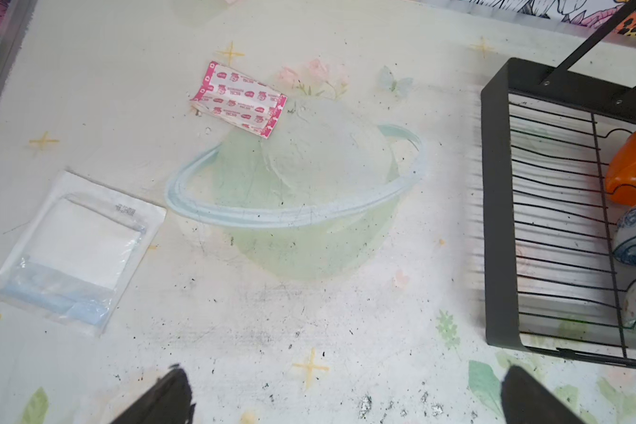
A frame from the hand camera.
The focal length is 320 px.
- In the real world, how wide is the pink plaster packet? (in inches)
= 2.2
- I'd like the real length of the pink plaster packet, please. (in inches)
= 3.5
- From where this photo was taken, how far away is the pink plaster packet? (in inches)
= 13.7
